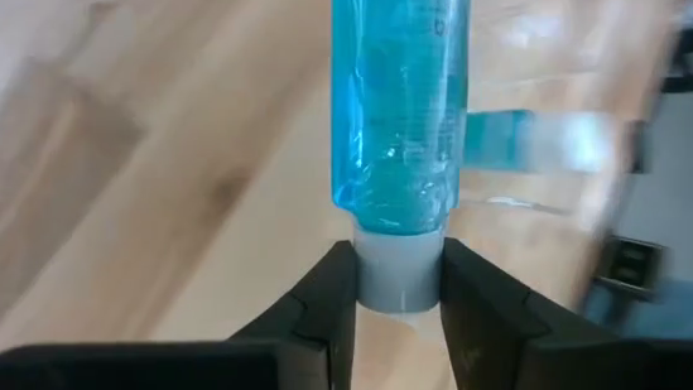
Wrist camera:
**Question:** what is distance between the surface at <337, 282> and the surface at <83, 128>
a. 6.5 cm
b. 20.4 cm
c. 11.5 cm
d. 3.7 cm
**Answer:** c

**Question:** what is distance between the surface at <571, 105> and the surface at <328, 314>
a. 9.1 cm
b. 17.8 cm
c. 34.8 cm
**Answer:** c

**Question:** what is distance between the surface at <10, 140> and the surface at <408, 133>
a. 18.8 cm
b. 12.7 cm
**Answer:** b

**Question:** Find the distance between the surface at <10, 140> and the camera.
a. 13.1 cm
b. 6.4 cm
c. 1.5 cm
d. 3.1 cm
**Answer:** a

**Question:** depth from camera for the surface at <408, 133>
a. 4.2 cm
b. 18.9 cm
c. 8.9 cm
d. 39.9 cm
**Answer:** c

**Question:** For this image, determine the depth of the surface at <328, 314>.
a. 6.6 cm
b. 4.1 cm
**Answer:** a

